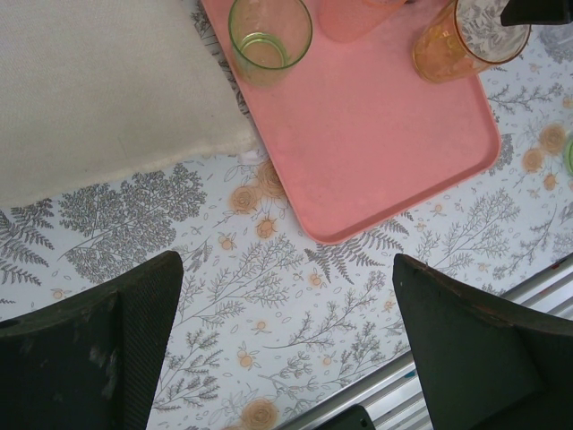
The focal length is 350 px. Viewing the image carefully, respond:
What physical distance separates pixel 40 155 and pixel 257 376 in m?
0.301

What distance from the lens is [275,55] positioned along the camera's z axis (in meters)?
0.376

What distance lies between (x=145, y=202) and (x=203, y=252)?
0.079 meters

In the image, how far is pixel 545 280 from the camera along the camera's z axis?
17.88 inches

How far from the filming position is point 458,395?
0.299 feet

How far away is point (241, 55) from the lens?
0.297m

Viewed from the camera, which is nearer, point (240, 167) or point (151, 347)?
point (151, 347)

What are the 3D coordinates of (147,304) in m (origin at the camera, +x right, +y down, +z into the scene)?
(-0.044, 0.028, 0.112)

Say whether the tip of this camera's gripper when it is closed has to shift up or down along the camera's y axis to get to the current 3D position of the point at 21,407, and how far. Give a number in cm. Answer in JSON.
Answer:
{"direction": "down", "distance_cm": 1.6}

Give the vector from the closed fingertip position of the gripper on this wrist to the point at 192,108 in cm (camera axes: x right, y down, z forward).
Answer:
(-7.2, -10.2, 12.5)

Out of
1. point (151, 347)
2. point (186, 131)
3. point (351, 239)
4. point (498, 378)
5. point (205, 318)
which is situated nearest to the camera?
point (498, 378)

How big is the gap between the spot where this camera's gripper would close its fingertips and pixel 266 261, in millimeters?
241

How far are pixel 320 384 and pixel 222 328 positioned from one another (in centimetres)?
13.3

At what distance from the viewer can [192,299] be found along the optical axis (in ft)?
1.227

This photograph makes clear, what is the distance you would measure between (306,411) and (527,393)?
0.388 meters

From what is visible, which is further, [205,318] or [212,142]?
[205,318]

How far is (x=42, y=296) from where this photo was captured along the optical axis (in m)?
0.348

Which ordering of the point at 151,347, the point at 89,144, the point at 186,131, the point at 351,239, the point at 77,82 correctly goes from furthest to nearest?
the point at 351,239 → the point at 186,131 → the point at 89,144 → the point at 77,82 → the point at 151,347

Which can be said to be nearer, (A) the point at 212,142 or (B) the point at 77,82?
(B) the point at 77,82

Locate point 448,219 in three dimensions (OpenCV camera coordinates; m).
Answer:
(0.201, 0.004, 0.425)

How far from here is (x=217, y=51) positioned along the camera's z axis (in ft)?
1.208

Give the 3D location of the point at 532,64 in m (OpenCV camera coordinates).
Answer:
(0.316, -0.192, 0.440)

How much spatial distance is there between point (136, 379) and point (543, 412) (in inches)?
4.00

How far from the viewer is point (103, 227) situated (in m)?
0.356

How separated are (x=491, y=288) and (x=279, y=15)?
40.3cm

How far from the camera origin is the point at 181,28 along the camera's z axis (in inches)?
10.44

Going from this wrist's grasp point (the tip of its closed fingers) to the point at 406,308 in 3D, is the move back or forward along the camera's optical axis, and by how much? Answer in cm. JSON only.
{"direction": "back", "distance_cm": 1.9}
